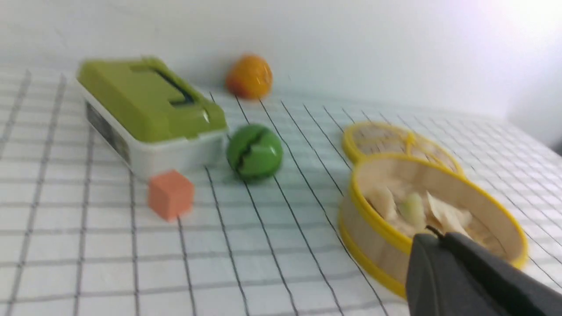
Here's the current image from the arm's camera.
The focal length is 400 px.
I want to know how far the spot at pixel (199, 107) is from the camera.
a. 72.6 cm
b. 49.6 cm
b. 49.6 cm
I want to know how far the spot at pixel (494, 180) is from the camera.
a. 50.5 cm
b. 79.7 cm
b. 79.7 cm
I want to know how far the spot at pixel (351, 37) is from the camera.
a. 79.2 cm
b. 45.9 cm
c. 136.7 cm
a. 79.2 cm
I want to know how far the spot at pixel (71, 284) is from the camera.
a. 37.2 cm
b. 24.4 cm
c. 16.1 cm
a. 37.2 cm
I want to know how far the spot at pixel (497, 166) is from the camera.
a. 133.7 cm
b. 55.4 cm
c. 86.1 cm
c. 86.1 cm
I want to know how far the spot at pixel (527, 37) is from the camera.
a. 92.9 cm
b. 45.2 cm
a. 92.9 cm
